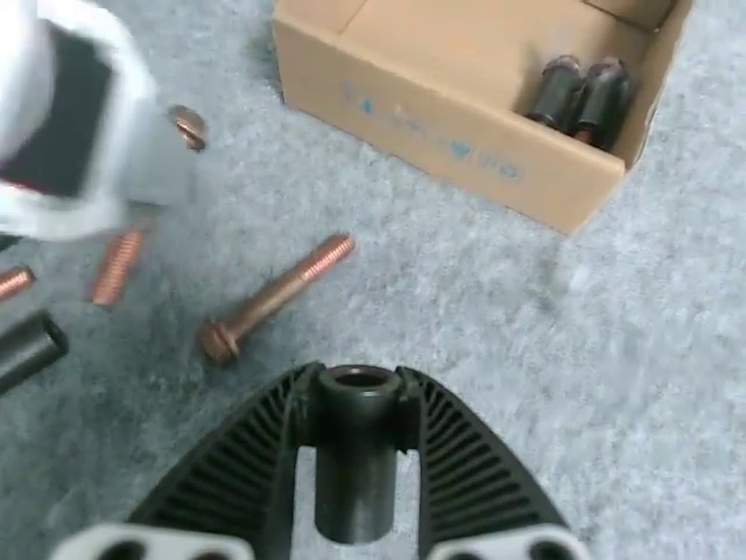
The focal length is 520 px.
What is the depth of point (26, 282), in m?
0.209
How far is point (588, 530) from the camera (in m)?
0.190
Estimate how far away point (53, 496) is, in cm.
18.1
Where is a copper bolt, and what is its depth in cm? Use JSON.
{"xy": [222, 337], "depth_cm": 19.7}
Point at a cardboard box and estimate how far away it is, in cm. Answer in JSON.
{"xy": [431, 81], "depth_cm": 20.7}
